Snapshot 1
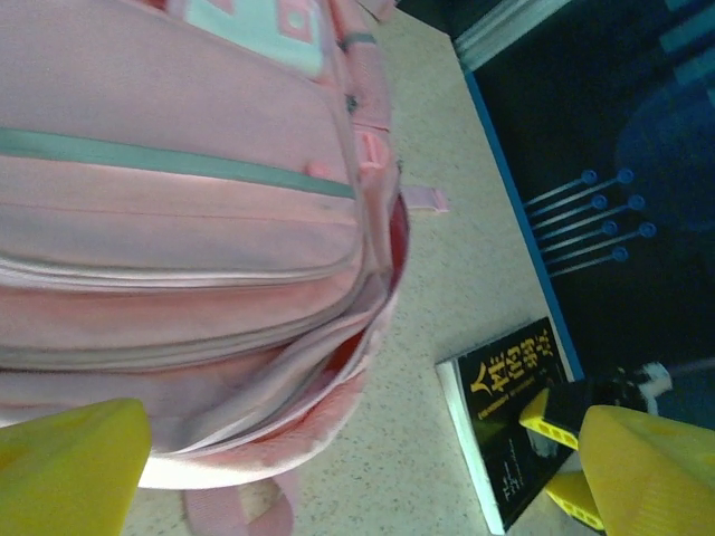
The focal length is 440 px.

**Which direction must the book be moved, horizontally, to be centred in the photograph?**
left

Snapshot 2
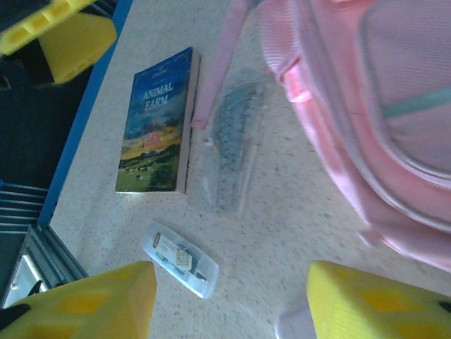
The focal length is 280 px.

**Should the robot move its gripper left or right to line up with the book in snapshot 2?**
left

